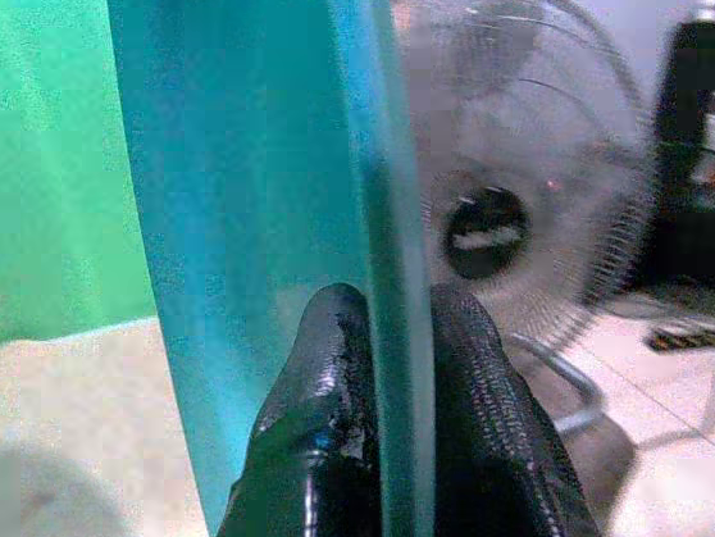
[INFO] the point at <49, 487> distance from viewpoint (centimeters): 29.3
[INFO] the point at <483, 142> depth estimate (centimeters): 47.3
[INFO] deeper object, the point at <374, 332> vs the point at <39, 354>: point at <39, 354>
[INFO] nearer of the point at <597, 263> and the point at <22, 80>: point at <22, 80>
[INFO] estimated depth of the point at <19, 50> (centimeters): 31.6
